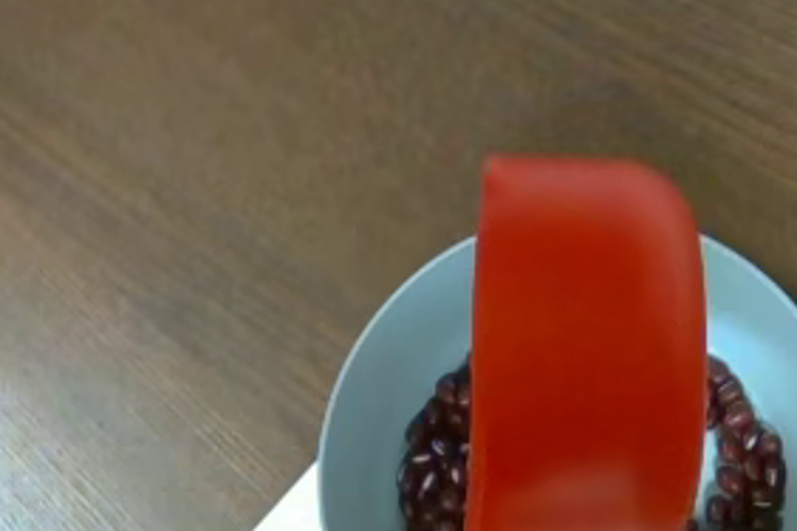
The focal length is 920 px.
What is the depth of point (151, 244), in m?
0.353
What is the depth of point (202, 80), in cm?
37.4
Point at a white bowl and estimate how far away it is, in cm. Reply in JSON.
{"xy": [764, 337], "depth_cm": 21.3}
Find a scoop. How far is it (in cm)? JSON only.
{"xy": [589, 275], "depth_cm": 10.8}
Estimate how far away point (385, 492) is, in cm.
23.3
